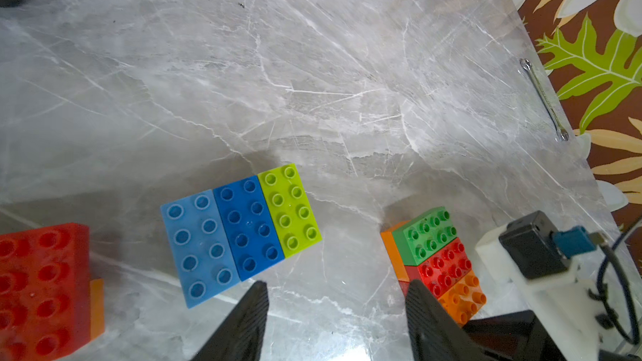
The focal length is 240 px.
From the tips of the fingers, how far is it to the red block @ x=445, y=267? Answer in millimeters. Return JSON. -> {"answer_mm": 176}
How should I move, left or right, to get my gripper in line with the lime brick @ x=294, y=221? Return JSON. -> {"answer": "left"}
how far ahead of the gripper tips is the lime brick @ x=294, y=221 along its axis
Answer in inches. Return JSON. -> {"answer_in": 3.3}
